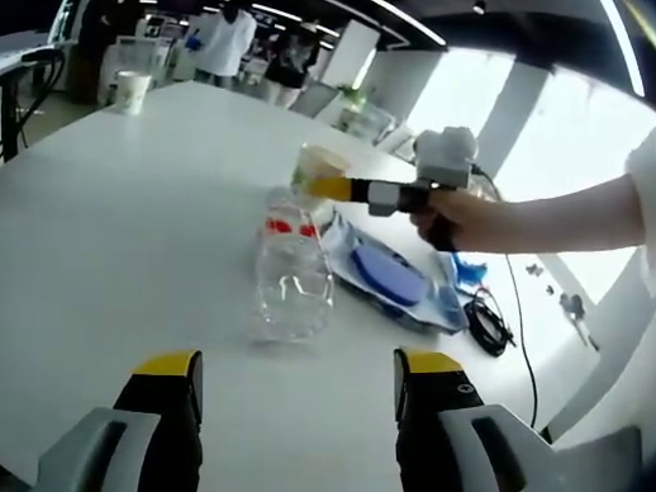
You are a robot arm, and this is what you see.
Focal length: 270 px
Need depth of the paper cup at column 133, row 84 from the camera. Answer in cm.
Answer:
38.4 cm
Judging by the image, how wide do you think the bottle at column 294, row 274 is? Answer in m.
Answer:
0.056 m
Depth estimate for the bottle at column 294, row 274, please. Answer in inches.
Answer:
7.6 in
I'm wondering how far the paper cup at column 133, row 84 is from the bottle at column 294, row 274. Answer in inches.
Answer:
18.9 in
